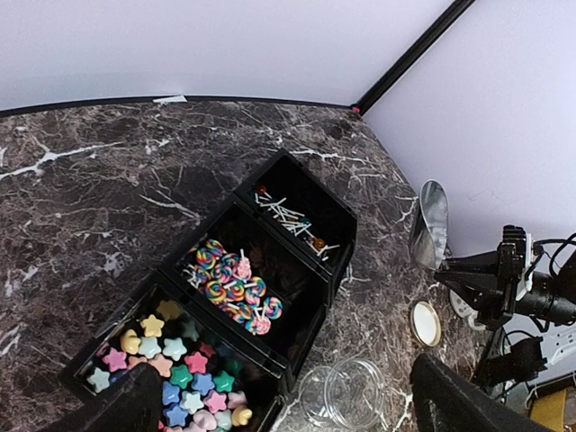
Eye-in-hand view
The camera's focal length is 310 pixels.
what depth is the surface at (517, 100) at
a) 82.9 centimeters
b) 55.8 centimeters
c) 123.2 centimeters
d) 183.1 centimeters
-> b)
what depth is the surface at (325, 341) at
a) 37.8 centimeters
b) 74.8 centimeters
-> a)
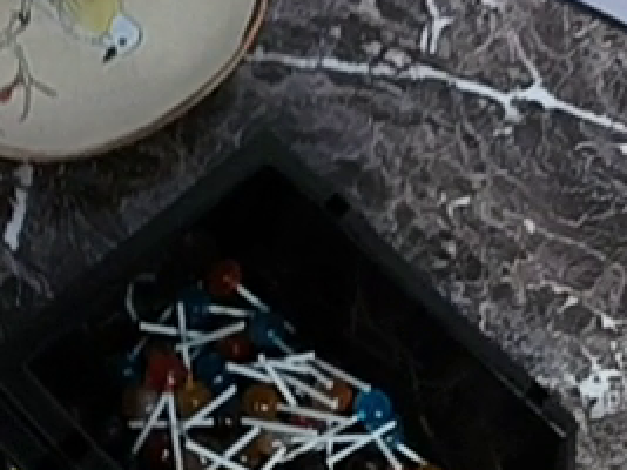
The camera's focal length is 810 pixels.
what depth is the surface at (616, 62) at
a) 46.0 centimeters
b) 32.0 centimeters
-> a)
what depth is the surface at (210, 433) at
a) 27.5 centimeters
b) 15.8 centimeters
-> a)
